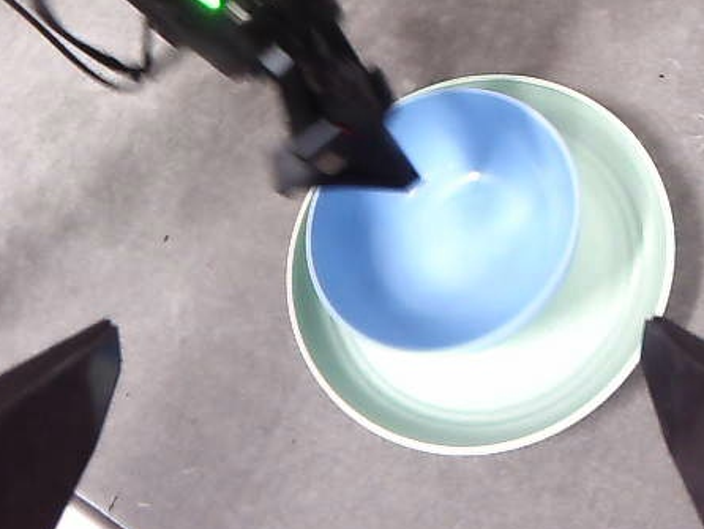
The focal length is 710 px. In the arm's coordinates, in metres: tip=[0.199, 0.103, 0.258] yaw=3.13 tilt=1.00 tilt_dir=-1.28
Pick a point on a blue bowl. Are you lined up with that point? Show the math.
Blue bowl: pixel (447, 228)
Spot straight below the gripper: (610, 512)
Error right in the image ≈ -0.062 m
Error up in the image ≈ 0.140 m
Image right, in the arm's axes = (cos(yaw), sin(yaw)) = (cos(3.13), sin(3.13)) = (-1.000, 0.012)
Image up, in the arm's axes = (-sin(yaw), cos(yaw)) = (-0.012, -1.000)
Move = error right * image right + error up * image up = -0.062 * (-1.000, 0.012) + 0.140 * (-0.012, -1.000) = (0.060, -0.141) m
Target = tip + move = (0.199, 0.103) + (0.060, -0.141) = (0.259, -0.038) m
Length of the move = sqrt(0.060^2 + (-0.141)^2) = 0.153 m
Lined up (within 0.02 m)? 0.153 >= 0.02, so no
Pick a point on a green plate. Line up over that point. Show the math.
Green plate: pixel (606, 299)
Spot straight below the gripper: (610, 512)
Error right in the image ≈ 0.015 m
Error up in the image ≈ 0.090 m
Image right, in the arm's axes = (cos(yaw), sin(yaw)) = (cos(3.13), sin(3.13)) = (-1.000, 0.012)
Image up, in the arm's axes = (-sin(yaw), cos(yaw)) = (-0.012, -1.000)
Move = error right * image right + error up * image up = 0.015 * (-1.000, 0.012) + 0.090 * (-0.012, -1.000) = (-0.016, -0.090) m
Target = tip + move = (0.199, 0.103) + (-0.016, -0.090) = (0.183, 0.013) m
Length of the move = sqrt((-0.016)^2 + (-0.090)^2) = 0.091 m
Already lined up (within 0.02 m)? 0.091 >= 0.02, so no
